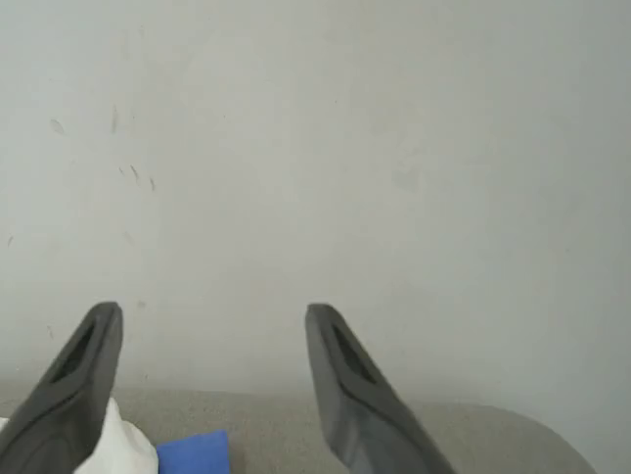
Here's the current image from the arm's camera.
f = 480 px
(1) is point (460, 115) closer than 90 cm to the camera
Solution: yes
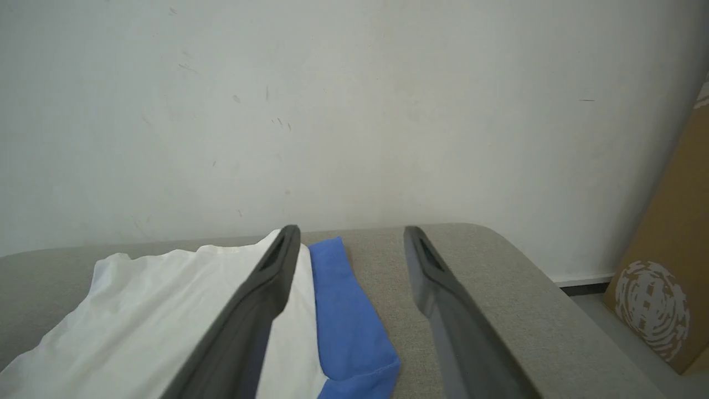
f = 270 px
(2) is point (405, 327) closer than 70 cm to the camera
Solution: yes
